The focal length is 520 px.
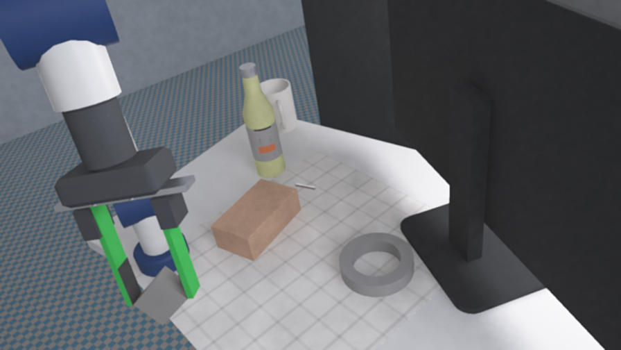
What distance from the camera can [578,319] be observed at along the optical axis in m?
0.60

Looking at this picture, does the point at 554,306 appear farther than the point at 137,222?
No

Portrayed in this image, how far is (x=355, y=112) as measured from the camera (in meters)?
1.42

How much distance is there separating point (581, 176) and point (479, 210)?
8.67 inches

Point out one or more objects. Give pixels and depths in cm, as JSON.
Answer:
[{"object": "mug", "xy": [281, 103], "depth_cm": 113.0}, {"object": "block", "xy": [162, 296], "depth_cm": 47.6}, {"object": "box", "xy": [256, 219], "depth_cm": 88.0}]

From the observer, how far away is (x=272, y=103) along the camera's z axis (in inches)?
45.23

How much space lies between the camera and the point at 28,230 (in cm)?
246.9

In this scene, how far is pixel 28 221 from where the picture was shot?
8.314 ft

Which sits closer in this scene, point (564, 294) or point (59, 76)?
point (59, 76)

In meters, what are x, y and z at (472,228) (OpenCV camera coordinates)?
(0.232, 0.076, 0.750)

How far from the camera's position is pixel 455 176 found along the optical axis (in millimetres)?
738

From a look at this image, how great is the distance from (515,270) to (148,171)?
57.1cm

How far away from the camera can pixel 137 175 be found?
41.0 cm

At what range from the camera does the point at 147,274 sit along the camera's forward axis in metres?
0.87

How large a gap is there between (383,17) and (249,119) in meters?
0.44

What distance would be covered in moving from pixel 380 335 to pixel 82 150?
0.48m

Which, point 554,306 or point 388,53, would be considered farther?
point 388,53

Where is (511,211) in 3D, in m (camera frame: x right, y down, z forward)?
(0.258, 0.047, 0.672)
